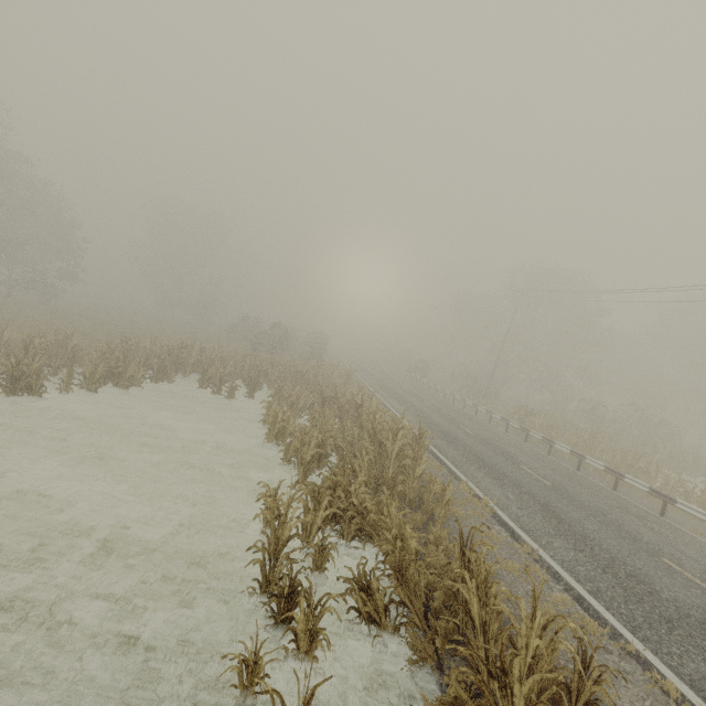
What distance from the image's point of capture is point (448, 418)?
21766 mm

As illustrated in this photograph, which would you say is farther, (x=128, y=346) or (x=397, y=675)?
(x=128, y=346)

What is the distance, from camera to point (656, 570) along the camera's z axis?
834 centimetres

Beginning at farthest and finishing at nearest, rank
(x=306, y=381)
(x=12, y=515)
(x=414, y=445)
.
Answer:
(x=306, y=381) → (x=414, y=445) → (x=12, y=515)

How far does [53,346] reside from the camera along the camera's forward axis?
16.4 metres

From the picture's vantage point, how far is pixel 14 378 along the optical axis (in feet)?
38.1

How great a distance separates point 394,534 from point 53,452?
32.2 feet

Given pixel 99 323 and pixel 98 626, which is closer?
pixel 98 626

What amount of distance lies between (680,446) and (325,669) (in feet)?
93.2

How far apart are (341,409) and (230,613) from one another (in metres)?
9.83

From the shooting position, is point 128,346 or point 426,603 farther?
point 128,346

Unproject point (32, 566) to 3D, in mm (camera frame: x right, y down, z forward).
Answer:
(-5450, 3630, 6004)

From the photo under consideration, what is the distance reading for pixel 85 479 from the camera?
8.88m

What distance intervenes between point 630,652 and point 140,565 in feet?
28.2

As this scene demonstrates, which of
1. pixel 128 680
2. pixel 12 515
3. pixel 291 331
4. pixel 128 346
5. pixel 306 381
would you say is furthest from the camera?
pixel 291 331

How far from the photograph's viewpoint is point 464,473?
41.3 feet

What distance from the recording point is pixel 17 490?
7891mm

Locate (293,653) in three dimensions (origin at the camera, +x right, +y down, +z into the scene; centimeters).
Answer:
(-91, 466, 547)

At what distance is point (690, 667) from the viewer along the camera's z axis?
5605 mm

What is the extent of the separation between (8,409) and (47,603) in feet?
30.5

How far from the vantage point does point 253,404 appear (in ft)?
62.0
